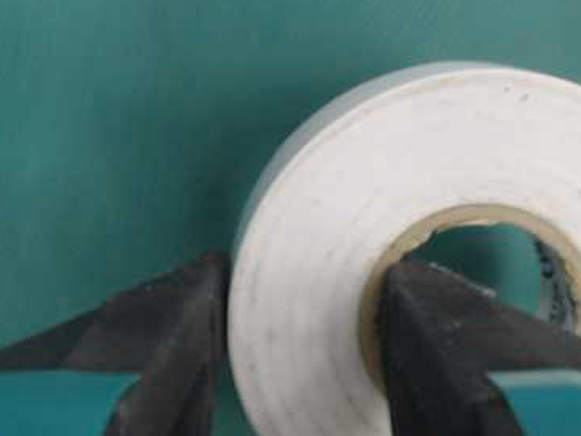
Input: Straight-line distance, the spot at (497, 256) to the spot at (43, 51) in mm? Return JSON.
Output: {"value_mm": 93}
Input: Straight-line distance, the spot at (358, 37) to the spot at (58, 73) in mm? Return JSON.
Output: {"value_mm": 56}
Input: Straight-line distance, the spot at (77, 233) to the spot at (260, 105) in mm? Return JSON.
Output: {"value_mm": 41}
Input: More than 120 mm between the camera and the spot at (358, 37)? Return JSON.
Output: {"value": true}
